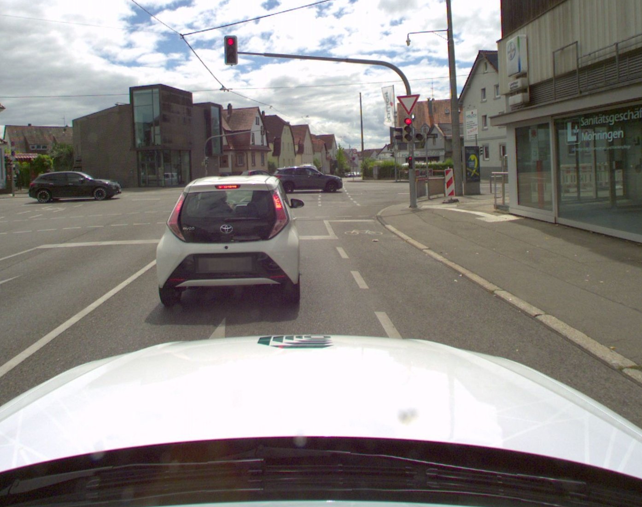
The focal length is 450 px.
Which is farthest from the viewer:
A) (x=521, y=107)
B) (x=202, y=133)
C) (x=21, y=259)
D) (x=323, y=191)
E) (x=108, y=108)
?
(x=202, y=133)

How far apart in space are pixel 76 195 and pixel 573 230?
77.7 ft

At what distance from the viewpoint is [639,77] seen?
23.0 feet

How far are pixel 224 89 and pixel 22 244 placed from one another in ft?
68.4

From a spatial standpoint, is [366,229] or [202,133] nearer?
[366,229]

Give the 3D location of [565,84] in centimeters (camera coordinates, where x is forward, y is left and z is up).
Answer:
(894, -491, 339)

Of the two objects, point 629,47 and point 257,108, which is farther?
point 257,108

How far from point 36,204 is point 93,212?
25.0 ft

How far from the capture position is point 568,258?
7.17m

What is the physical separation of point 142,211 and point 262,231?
14.3 metres

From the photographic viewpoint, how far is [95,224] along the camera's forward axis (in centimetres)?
1357

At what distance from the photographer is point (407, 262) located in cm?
746

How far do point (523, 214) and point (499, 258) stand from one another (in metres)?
4.53

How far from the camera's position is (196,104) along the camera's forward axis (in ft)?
161

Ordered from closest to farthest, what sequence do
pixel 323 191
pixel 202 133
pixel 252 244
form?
1. pixel 252 244
2. pixel 323 191
3. pixel 202 133

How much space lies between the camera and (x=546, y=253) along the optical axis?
7.52 m

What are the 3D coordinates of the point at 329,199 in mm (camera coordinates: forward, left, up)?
(22102, -339, 2678)

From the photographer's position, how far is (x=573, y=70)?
28.1ft

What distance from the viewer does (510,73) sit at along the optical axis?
10370mm

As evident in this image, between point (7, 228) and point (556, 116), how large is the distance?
1602 cm

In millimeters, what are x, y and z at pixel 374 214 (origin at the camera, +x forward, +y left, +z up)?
(14864, -1702, 1320)

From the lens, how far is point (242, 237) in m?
4.96
